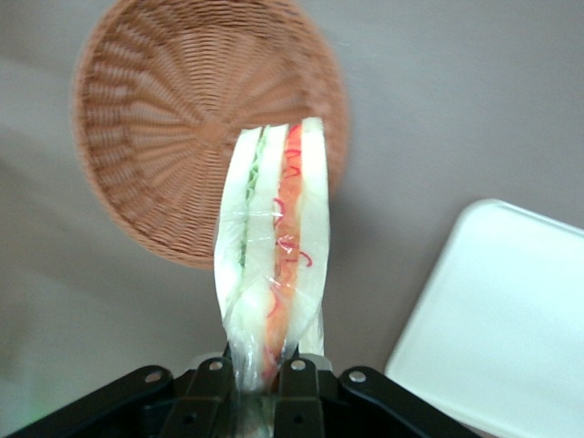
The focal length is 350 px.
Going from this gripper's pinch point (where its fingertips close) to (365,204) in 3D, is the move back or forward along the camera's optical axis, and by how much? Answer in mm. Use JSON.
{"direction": "forward", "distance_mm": 238}

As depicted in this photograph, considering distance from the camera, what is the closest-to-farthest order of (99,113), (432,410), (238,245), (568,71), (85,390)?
1. (432,410)
2. (238,245)
3. (568,71)
4. (99,113)
5. (85,390)

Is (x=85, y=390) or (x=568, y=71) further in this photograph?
(x=85, y=390)

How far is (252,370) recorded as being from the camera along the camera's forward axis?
13.0 centimetres

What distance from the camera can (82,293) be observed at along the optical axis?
494 millimetres

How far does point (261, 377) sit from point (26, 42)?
50.2 cm

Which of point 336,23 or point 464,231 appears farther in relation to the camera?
point 464,231

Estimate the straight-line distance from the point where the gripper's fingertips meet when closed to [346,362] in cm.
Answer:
32.6

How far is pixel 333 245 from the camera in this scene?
419 mm

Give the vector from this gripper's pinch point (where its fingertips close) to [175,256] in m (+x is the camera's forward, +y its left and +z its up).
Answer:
(0.229, 0.120, 0.016)

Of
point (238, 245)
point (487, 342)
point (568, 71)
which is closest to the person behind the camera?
point (238, 245)

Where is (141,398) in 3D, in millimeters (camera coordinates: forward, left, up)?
(99, 43, -49)

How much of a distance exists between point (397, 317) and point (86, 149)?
1.326ft

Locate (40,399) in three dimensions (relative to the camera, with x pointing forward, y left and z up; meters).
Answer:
(0.554, 0.399, -0.276)

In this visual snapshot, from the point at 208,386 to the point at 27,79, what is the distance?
0.496 metres

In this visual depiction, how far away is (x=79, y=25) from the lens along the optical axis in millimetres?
404

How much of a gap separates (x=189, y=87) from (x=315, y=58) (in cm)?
15.2

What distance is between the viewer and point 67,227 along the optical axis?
0.472 m

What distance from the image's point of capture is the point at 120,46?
1.200 feet

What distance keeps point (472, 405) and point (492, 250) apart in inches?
7.97

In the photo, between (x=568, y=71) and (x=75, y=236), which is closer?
(x=568, y=71)

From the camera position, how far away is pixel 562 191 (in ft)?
1.199

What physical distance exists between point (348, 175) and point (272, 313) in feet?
0.918

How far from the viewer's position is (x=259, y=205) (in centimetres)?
17.2

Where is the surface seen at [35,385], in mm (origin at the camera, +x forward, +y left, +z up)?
(549, 404, -252)

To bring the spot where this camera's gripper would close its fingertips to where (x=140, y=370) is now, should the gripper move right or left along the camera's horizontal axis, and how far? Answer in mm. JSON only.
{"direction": "left", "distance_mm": 36}

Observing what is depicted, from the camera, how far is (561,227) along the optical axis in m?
0.372
